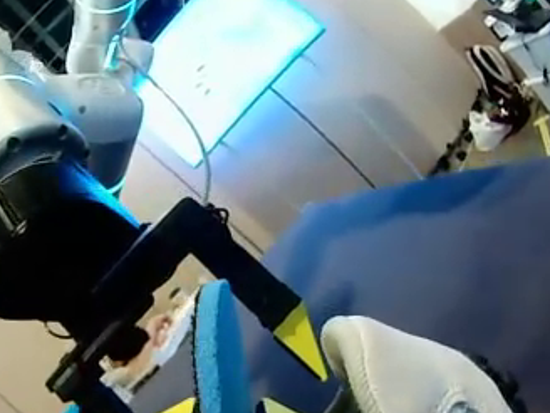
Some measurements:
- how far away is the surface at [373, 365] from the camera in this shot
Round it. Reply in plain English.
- 8 centimeters, roughly.
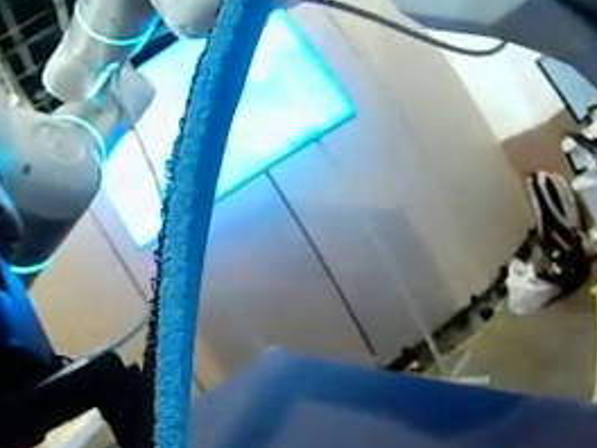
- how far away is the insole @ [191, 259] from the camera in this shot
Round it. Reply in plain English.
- 8 centimeters, roughly.
